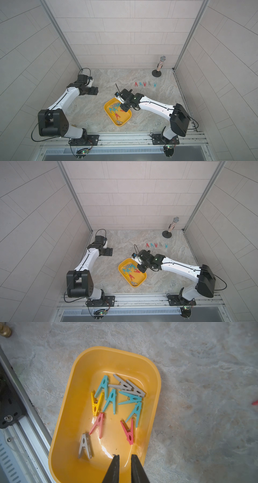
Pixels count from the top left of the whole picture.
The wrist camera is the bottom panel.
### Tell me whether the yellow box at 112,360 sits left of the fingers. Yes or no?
Yes.

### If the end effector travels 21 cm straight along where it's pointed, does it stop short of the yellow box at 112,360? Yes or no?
No.

